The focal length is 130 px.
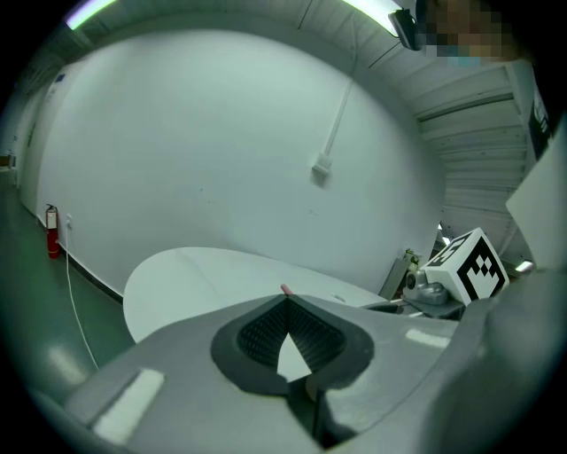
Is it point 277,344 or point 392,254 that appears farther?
point 392,254

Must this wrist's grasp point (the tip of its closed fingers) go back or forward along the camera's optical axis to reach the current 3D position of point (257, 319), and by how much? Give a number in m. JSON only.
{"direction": "back", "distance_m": 0.040}

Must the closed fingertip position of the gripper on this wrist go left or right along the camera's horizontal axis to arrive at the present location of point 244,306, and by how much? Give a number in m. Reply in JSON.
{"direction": "left", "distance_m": 0.037}

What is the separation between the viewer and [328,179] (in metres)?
0.709

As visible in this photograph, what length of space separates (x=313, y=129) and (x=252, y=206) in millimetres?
545

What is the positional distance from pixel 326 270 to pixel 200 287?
717mm

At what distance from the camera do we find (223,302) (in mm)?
278

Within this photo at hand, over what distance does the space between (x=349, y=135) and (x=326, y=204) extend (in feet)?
1.583

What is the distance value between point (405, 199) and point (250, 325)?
138.5 cm

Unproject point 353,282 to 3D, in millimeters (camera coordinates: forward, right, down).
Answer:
(893, 516, 405)

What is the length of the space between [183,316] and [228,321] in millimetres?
233

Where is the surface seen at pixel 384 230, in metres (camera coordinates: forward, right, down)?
(0.889, 0.770, 0.021)

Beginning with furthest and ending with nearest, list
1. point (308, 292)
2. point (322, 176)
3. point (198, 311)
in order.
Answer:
point (322, 176)
point (308, 292)
point (198, 311)

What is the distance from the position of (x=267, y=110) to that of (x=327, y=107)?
0.374 meters

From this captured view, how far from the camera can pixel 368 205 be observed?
2.647ft

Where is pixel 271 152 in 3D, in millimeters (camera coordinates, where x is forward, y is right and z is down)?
(616, -65, -377)

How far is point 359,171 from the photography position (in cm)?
75.0

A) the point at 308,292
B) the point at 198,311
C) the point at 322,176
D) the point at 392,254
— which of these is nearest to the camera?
the point at 198,311

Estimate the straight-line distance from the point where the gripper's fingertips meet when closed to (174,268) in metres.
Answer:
0.375

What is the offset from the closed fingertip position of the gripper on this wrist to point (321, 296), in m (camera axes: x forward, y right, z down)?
(0.376, 0.136, 0.217)

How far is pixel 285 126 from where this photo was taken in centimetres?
60.4

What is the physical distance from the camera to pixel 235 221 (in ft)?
2.078

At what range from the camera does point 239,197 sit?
62.0cm

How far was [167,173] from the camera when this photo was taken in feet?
1.673

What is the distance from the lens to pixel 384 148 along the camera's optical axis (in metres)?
0.772

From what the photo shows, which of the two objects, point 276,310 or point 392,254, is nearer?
point 276,310

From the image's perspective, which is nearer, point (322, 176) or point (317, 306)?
point (317, 306)
